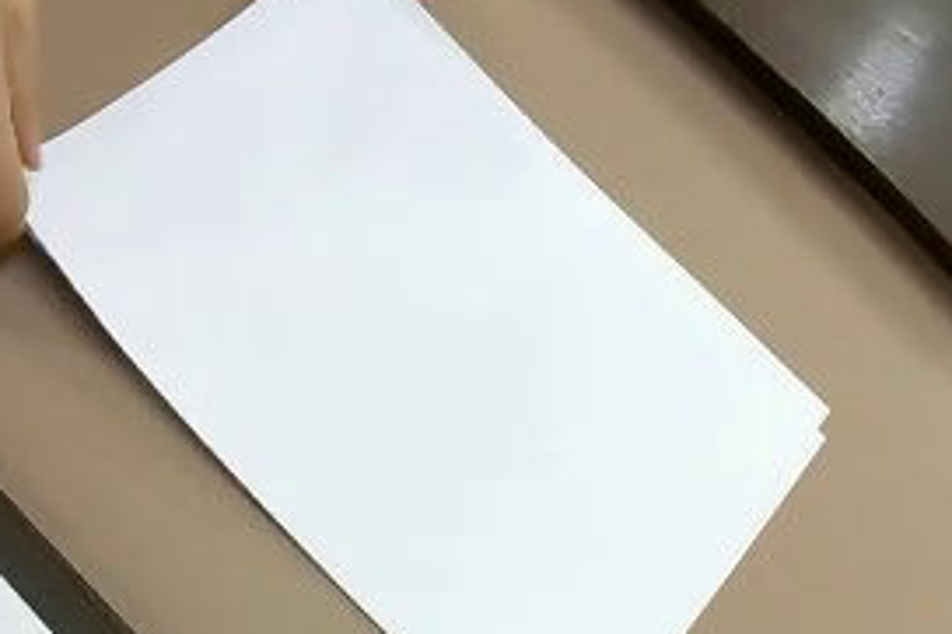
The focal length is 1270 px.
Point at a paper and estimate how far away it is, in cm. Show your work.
Pixel: (512, 425)
Edges: (162, 76), (699, 614)
Apparent size = √((699 - 162)² + (614 - 76)²) = 760 px
Real size ≈ 30.7 cm
Distance from the camera = focal length · real size / apparent size = 1270 · 30.7 / 760 = 51.3 cm
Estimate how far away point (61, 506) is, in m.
0.429
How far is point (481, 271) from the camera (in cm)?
51.1
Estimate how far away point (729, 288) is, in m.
0.544
